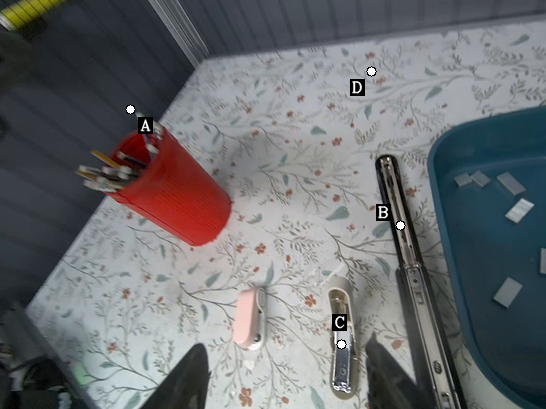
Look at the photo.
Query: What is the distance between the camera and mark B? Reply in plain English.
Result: The depth of mark B is 28.3cm.
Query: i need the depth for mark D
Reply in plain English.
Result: From the lens, mark D is about 46.1cm away.
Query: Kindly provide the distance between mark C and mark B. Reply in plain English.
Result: The straight-line distance between mark C and mark B is 13.6cm.
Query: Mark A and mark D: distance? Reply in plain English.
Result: Mark A and mark D sit about 59.0cm from each other.
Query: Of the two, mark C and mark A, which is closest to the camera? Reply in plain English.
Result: Between mark C and mark A, the lens is nearest to mark C.
